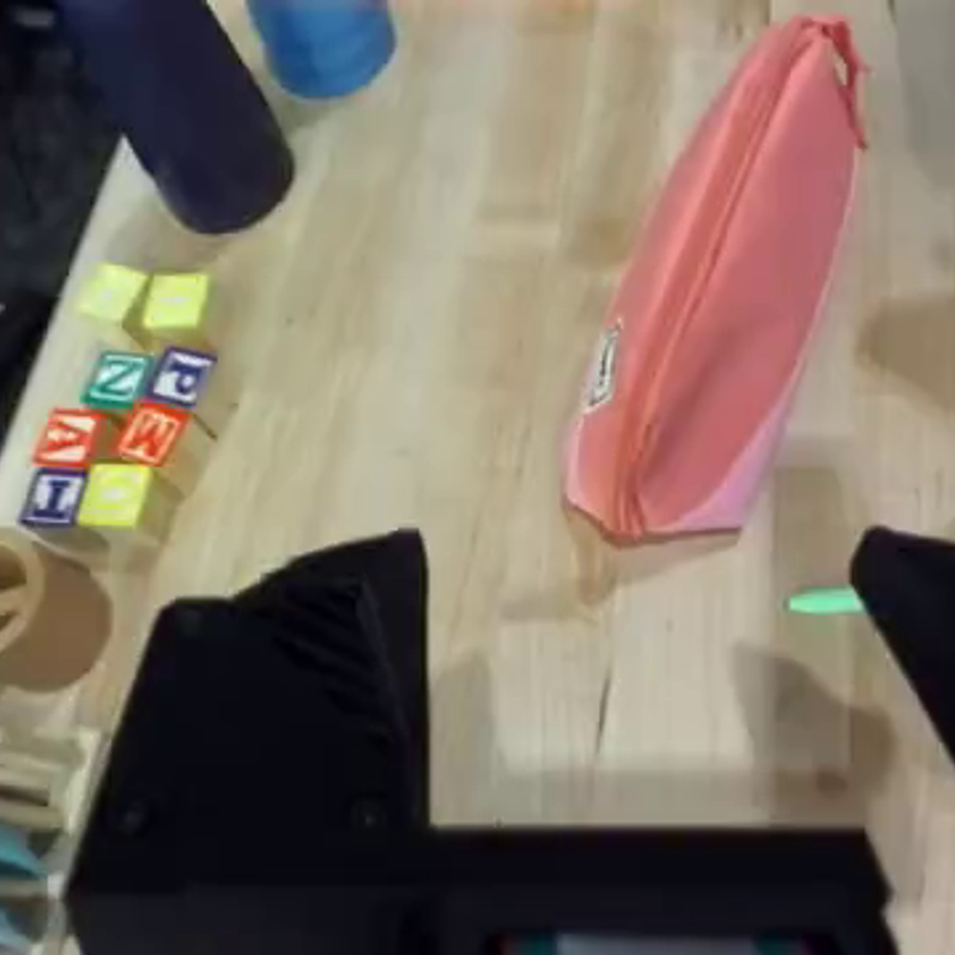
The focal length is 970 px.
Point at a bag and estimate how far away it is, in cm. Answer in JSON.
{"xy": [709, 293], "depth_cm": 34.3}
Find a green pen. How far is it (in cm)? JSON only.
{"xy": [826, 603], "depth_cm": 37.3}
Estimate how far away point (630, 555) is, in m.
0.404
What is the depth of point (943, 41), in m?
0.478
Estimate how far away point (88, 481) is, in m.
0.443
